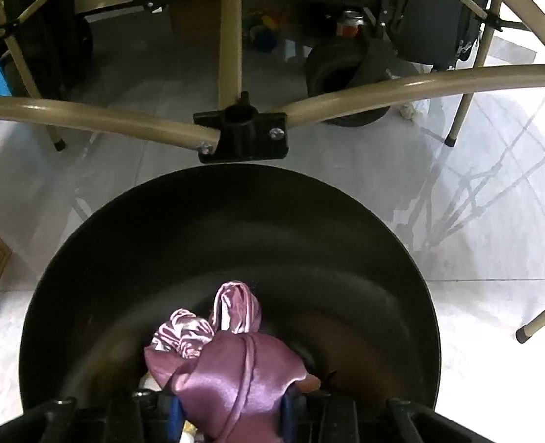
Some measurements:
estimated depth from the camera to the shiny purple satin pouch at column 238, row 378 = 10.6 centimetres
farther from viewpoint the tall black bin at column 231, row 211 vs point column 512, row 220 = point column 512, row 220
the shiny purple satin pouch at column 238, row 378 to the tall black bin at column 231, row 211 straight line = 15.2 centimetres
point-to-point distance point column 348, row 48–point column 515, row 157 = 47.0 centimetres
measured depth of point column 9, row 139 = 72.8 centimetres
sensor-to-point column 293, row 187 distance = 22.8 centimetres
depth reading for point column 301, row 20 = 102.0 centimetres
